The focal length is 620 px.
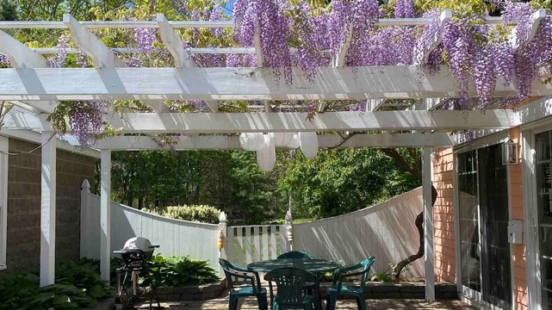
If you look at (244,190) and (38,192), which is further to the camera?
(244,190)

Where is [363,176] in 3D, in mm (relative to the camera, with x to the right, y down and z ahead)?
(1823, 456, 12839)

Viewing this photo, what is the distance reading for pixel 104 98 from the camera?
429cm

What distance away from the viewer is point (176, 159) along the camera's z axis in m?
16.4

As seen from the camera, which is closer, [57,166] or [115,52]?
[115,52]

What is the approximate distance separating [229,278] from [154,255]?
11.8 ft

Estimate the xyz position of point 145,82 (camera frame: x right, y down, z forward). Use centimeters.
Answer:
(-87, -49, 415)

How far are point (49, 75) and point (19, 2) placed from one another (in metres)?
15.6

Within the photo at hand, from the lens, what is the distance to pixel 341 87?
4209 mm

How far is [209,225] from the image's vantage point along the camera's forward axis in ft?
33.4

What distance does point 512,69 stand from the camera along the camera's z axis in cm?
412

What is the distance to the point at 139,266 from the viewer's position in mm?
7559

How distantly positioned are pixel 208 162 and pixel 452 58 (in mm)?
14286

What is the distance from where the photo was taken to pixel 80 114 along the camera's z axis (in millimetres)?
5583

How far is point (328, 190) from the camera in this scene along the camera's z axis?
13.6m

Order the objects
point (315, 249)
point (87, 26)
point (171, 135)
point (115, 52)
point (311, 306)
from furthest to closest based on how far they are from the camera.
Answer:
point (315, 249) > point (171, 135) > point (311, 306) > point (115, 52) > point (87, 26)

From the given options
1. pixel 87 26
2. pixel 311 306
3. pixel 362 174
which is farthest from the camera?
pixel 362 174

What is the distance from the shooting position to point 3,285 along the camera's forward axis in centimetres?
605

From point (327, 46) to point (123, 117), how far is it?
3.14m

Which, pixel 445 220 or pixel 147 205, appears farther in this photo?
pixel 147 205

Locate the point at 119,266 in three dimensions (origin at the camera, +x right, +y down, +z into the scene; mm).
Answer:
(-2377, 1691, 9380)

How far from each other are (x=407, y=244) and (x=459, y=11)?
6.17 m

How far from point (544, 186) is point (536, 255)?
67 centimetres
